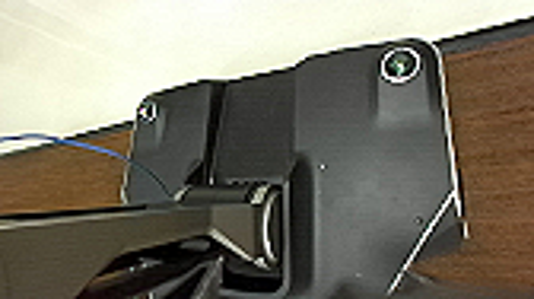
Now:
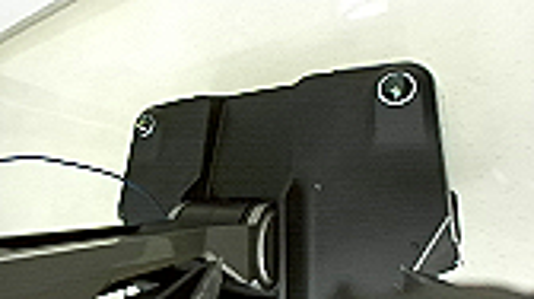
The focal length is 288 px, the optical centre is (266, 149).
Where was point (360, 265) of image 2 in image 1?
[365, 242]
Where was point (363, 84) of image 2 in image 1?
[366, 62]
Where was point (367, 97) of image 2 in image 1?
[370, 75]
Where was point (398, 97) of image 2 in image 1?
[402, 74]
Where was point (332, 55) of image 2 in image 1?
[333, 36]
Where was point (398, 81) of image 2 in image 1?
[402, 58]
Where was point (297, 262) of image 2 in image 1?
[302, 241]
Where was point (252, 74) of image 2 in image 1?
[253, 59]
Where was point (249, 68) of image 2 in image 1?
[250, 53]
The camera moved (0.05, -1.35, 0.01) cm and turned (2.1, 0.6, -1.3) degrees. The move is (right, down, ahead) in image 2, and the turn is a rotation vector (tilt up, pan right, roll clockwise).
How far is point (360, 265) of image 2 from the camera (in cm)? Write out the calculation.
Same point in image 1: (365, 242)
Lens distortion: small
With the camera's turn undone = (365, 242) rotated by (-2.1, -0.6, 1.3) degrees = (361, 256)
Shift in y = 256 - 265 = -9 px, too small to triangulate
Depth ~ 40.6 cm
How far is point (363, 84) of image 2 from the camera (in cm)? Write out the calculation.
Same point in image 1: (366, 62)
Lens distortion: small
With the camera's turn undone = (366, 62) rotated by (-2.1, -0.6, 1.3) degrees = (363, 76)
Shift in y = 76 - 84 = -8 px, too small to triangulate
Depth ~ 46.9 cm
